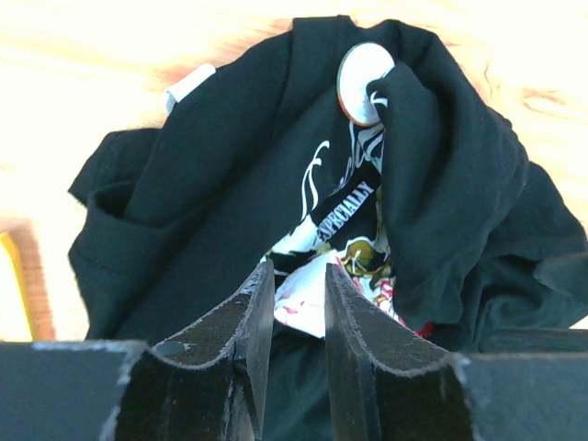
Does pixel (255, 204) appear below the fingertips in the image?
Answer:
no
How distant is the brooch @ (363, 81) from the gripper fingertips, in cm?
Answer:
approximately 10.7 cm
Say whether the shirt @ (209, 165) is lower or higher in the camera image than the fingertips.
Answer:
higher
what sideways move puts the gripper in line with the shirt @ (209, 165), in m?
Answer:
0.043 m left
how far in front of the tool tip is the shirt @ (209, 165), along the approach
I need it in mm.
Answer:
approximately 58 mm
